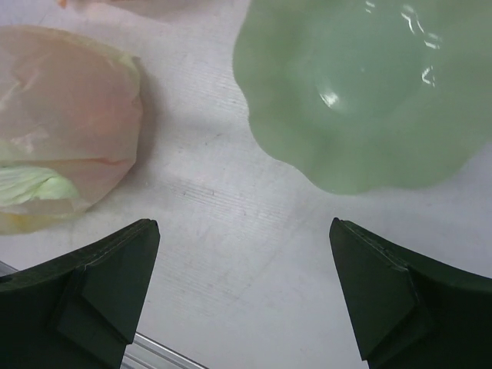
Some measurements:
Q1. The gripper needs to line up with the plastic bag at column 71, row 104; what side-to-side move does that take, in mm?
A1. Left: 155 mm.

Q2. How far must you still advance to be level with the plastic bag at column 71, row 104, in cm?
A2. 15.0 cm.

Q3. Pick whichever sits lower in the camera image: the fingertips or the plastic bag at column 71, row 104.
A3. The fingertips.

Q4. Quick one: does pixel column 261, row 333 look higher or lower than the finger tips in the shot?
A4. Lower.

